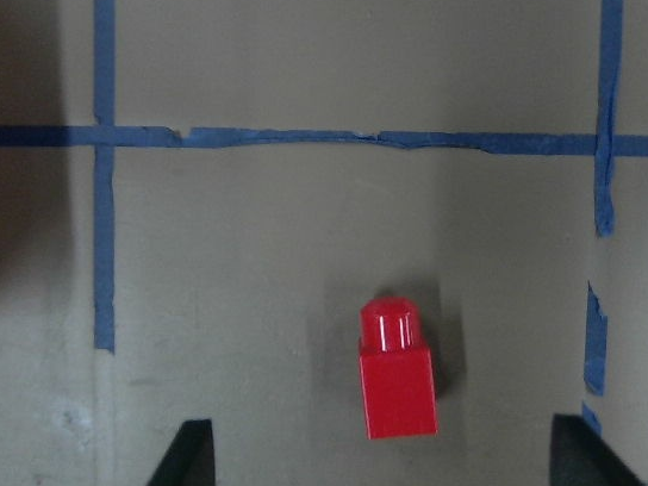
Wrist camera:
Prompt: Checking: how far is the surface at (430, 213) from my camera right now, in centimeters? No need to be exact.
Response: 26cm

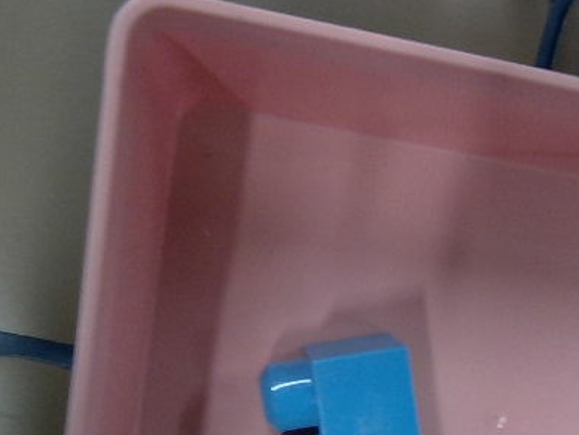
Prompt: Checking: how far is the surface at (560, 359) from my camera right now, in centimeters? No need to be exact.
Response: 30cm

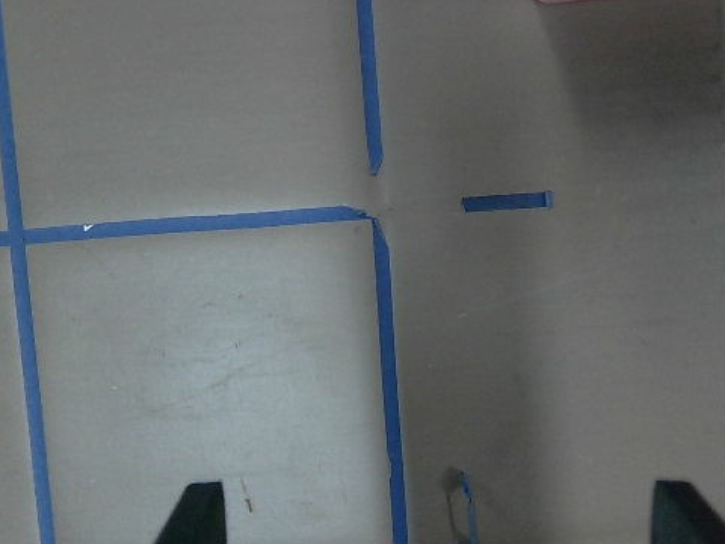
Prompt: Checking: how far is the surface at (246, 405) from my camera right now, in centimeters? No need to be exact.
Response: 48cm

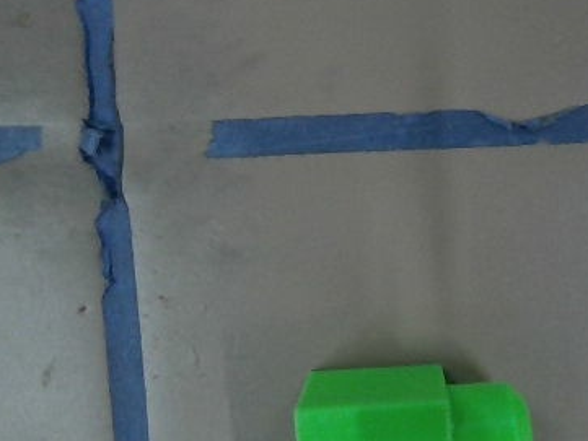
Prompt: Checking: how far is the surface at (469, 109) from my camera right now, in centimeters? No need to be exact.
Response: 20cm

